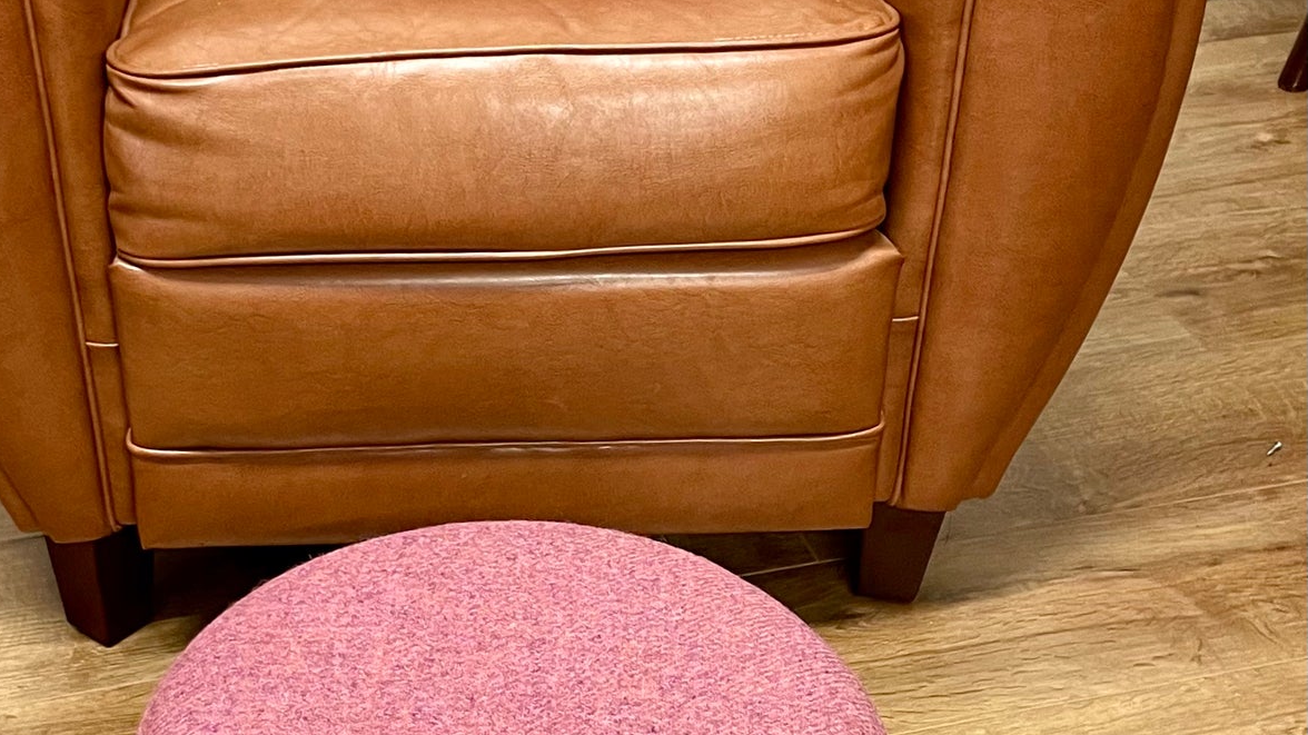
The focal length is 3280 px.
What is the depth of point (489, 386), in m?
2.088
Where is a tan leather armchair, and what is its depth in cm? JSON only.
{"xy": [473, 56], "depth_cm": 201.5}
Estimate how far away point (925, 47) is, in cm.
204.8
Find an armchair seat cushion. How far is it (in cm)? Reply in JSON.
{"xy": [489, 72], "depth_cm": 201.1}
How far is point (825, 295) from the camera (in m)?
2.075
